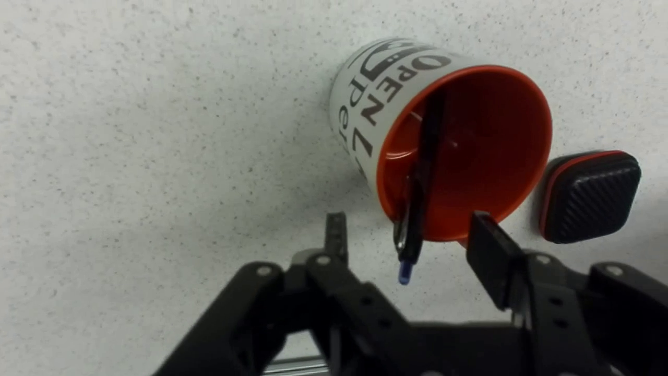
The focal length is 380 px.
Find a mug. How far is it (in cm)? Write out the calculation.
Position in the image: (490, 162)
Endpoints: (329, 113), (541, 175)
Size in the image = √((541 − 329)² + (175 − 113)²) = 221 px
Actual size ≈ 11.8 cm
Depth = focal length × actual size / size in the image = 380 × 11.8 / 221 = 20.3 cm
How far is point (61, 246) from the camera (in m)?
0.25
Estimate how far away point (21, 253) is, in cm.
24.2
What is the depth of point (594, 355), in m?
0.08
